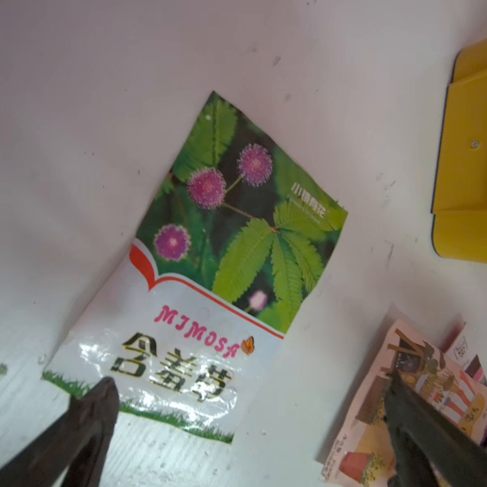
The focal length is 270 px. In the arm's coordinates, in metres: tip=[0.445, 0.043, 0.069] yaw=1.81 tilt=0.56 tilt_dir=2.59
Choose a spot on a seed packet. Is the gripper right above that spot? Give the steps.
Seed packet: at (182, 327)
Where the gripper would land: (205, 333)
Error right in the image ≈ -0.012 m
Error up in the image ≈ 0.004 m
Image right, in the arm's axes = (cos(yaw), sin(yaw)) = (cos(1.81), sin(1.81)) = (-0.237, 0.972)
Image up, in the arm's axes = (-sin(yaw), cos(yaw)) = (-0.972, -0.237)
Move = error right × image right + error up × image up = -0.012 × (-0.237, 0.972) + 0.004 × (-0.972, -0.237) = (-0.001, -0.013) m
Target = tip + move = (0.445, 0.043) + (-0.001, -0.013) = (0.444, 0.030) m
Length of the move = √((-0.001)² + (-0.013)²) = 0.013 m
Lined up (within 0.02 m)? 0.013 < 0.02, so yes
